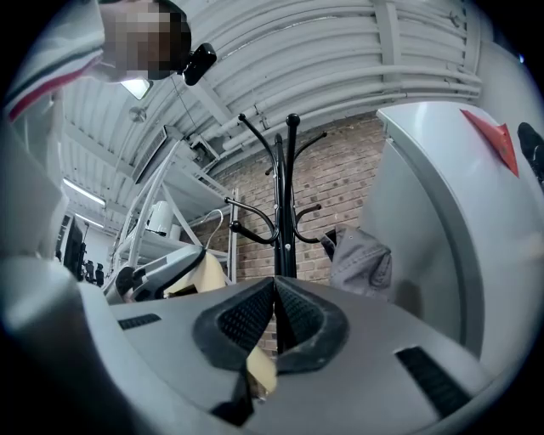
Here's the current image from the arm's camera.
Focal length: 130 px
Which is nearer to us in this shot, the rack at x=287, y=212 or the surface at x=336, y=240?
The surface at x=336, y=240 is closer to the camera.
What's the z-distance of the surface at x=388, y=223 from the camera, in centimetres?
Estimated at 29.1 centimetres.
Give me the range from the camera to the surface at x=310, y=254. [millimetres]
About 725 millimetres.
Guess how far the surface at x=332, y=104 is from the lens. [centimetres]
The depth is 86.2 centimetres.
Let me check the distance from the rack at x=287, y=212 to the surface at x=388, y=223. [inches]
I'd say 11.6 inches.
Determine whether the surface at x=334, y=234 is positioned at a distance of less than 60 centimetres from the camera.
Yes.
